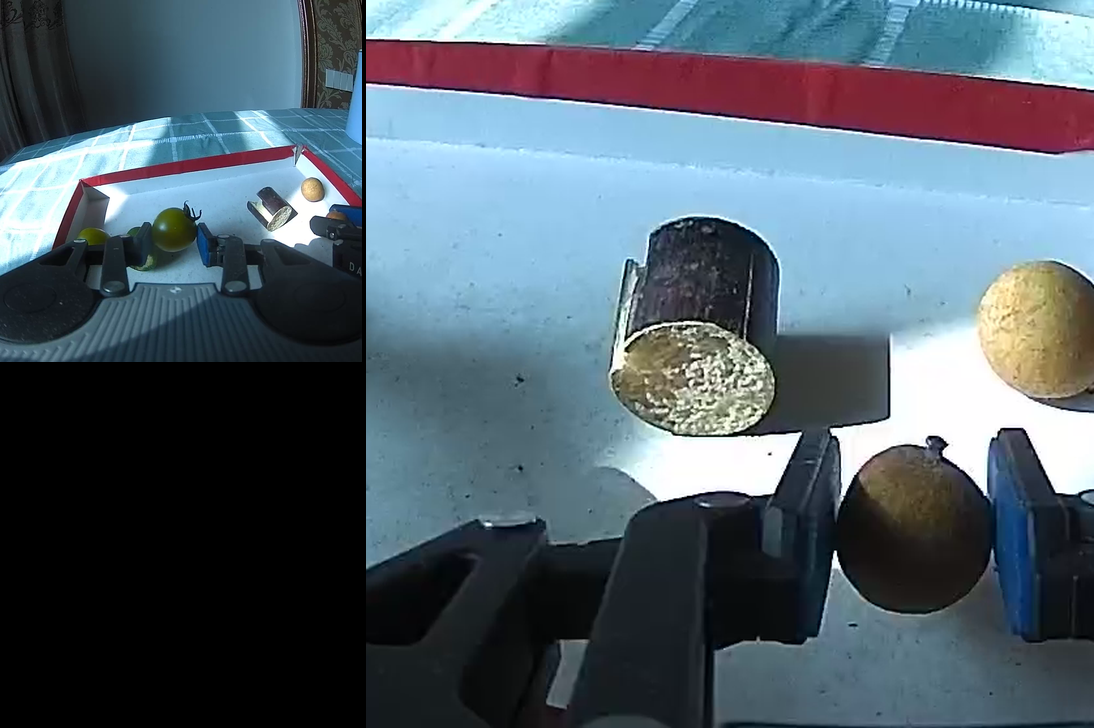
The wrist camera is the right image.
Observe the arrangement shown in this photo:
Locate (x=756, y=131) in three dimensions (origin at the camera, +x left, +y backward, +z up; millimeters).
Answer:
(-7, -277, 67)

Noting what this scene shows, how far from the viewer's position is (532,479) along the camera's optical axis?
20.5 centimetres

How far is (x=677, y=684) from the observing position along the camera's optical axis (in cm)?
6.9

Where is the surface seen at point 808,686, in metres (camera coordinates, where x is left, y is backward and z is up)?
(-0.012, -0.165, -0.057)

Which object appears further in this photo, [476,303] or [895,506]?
[476,303]

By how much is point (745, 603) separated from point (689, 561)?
0.043 feet

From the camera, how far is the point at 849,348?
22.7cm

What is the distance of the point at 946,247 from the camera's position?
25.1 centimetres

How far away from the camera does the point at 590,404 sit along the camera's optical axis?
220 mm

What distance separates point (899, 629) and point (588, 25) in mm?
297

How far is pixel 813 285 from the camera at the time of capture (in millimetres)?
245

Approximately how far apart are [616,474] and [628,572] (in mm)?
121

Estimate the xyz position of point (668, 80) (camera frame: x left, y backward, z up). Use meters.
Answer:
(0.019, -0.278, 0.082)

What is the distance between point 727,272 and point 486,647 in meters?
0.13

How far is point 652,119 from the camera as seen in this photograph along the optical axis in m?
0.28

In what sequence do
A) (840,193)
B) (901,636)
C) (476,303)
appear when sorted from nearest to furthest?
1. (901,636)
2. (476,303)
3. (840,193)

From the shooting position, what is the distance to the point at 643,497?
20.0 cm

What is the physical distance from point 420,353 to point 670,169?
0.10m

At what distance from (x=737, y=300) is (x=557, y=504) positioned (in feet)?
0.18

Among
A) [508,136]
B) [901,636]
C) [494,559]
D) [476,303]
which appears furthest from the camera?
[508,136]

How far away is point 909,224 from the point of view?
259 millimetres

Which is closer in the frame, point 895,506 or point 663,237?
point 895,506

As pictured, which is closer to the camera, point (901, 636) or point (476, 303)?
point (901, 636)
